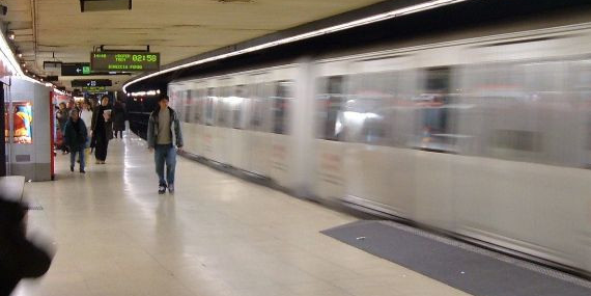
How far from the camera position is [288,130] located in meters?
12.6

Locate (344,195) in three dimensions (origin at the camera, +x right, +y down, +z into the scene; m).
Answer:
(0.71, 0.68, 10.41)

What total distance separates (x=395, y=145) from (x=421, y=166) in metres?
0.70

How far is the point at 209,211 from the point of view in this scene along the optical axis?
10.6 metres

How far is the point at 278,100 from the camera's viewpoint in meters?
13.2

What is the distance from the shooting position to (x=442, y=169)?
8018mm

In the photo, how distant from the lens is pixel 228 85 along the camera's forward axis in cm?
1683

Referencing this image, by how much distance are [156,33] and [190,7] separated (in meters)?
3.76

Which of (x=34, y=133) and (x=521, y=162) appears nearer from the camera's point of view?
(x=521, y=162)

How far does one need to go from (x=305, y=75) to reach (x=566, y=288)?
22.0 ft

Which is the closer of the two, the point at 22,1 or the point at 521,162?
the point at 521,162

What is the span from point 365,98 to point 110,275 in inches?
175

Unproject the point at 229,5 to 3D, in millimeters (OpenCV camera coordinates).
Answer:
(-910, -1967, 10078)

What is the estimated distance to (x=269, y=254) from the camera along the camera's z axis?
759cm

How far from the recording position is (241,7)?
10.3 m

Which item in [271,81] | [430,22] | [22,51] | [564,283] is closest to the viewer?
[564,283]

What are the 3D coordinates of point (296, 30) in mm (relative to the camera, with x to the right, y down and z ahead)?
(10, -2051, 12717)

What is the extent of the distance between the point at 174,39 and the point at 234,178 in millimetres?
3148

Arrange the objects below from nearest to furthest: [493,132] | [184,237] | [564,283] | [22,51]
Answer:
[564,283] < [493,132] < [184,237] < [22,51]

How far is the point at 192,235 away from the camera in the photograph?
866cm

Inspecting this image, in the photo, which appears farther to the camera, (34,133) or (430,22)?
(34,133)

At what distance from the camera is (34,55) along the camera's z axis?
19.9 metres

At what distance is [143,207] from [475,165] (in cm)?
550
